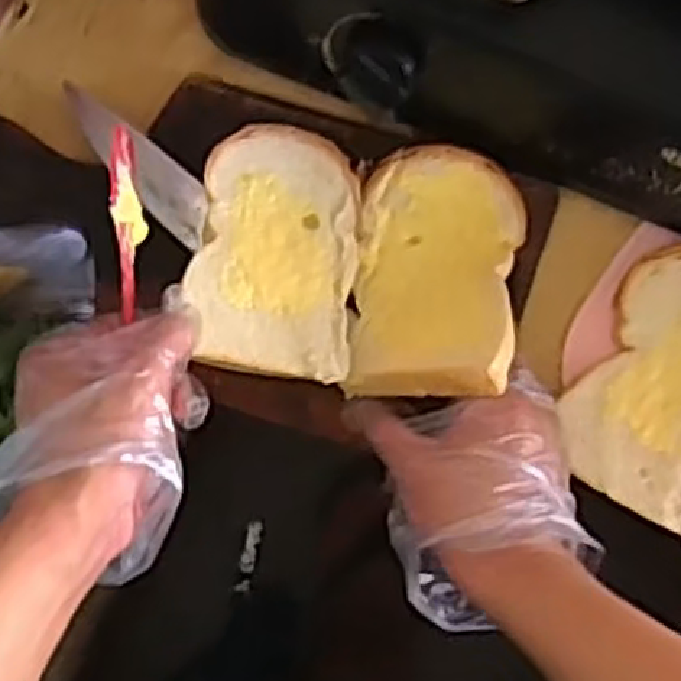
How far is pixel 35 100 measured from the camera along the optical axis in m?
0.633

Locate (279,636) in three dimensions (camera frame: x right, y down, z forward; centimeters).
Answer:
(-8.0, 38.4, 144.4)

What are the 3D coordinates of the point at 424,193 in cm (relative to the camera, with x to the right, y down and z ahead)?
(4.6, -8.2, 60.1)

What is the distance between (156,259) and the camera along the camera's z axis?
0.593m

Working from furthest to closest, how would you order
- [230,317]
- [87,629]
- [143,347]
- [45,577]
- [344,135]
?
[87,629] → [344,135] → [230,317] → [143,347] → [45,577]

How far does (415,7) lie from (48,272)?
351 millimetres

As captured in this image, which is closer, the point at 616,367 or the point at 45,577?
the point at 45,577

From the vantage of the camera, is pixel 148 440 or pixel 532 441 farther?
pixel 532 441

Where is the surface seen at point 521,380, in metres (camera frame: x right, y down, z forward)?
(0.091, 0.020, 0.561)

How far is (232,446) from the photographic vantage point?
138.6cm

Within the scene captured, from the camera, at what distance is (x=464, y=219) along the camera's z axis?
597mm

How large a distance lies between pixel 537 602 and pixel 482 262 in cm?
18.8

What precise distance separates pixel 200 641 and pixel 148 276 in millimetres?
898

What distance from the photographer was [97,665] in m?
1.277

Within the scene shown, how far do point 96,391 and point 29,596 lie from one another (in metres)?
0.091

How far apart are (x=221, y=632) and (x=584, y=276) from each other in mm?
916

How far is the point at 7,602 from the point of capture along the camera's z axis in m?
0.439

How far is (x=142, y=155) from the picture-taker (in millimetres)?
615

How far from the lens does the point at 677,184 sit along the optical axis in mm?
585

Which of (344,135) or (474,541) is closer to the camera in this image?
(474,541)

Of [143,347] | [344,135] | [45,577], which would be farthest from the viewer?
[344,135]

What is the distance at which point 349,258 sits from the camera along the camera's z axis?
1.937ft

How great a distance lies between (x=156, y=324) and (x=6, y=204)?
0.181 meters
